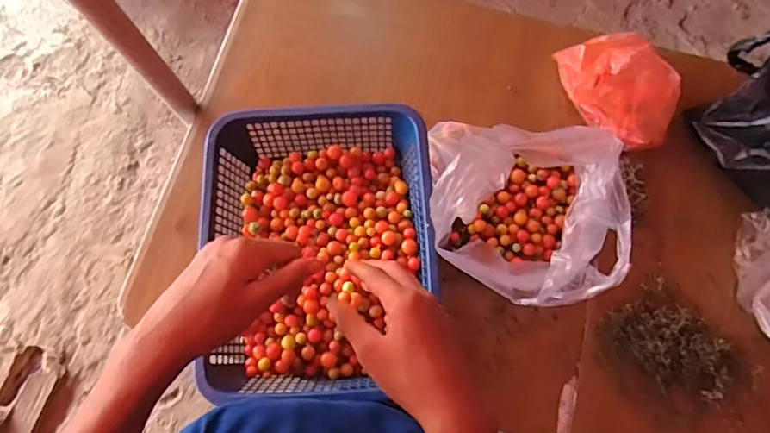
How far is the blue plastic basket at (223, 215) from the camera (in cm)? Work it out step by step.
Edges: (315, 107), (315, 394)
Actual span ≈ 36.1 cm
Apparent span = 394 - 107 = 287 px
Focal length ≈ 490 px
Depth = focal length * actual span / apparent span = 490 * 36.1 / 287 = 61.6 cm
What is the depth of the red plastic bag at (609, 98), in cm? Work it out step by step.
Edges: (559, 80), (681, 80)
Actual span ≈ 16.0 cm
Apparent span = 681 - 559 = 122 px
Depth = focal length * actual span / apparent span = 490 * 16.0 / 122 = 64.3 cm
